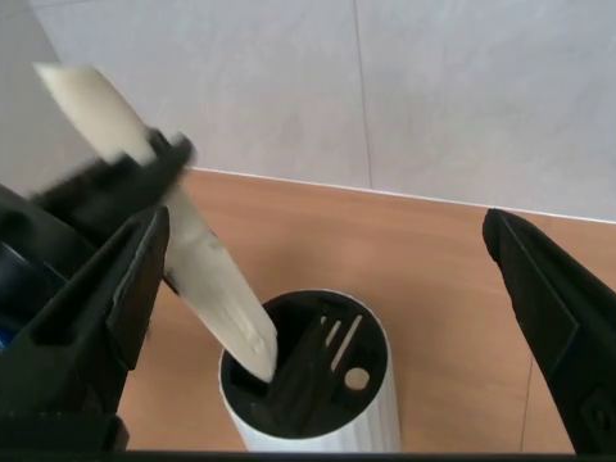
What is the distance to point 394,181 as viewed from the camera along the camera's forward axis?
2.673ft

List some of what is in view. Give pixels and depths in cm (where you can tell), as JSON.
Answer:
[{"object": "holder", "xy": [313, 411], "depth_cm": 32.2}, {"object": "utensil", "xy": [211, 277]}]

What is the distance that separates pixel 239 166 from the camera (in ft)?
3.192

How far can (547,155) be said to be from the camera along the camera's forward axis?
65.8 centimetres

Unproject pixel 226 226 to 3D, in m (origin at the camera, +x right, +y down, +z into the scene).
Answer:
(-0.166, -0.009, 0.855)

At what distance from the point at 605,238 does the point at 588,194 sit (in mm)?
76

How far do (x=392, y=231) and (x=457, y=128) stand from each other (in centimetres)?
20.1

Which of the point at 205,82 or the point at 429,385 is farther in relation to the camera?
the point at 205,82

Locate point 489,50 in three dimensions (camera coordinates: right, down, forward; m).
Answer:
(0.257, -0.255, 0.595)

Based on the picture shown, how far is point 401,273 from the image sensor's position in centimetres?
65.9

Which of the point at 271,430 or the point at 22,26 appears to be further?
the point at 22,26

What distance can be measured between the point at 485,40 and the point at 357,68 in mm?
198

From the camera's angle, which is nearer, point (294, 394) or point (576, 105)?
point (294, 394)

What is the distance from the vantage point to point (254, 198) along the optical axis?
3.009 feet

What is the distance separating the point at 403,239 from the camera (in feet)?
2.360

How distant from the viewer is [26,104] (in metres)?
0.971

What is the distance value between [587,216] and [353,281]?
39.8 cm

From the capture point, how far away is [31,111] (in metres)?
0.984
